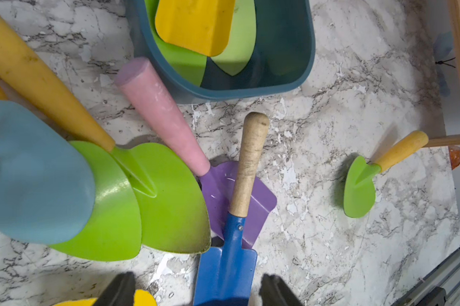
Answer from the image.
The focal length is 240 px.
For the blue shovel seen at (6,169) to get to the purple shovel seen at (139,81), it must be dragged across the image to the right.
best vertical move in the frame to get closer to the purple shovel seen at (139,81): up
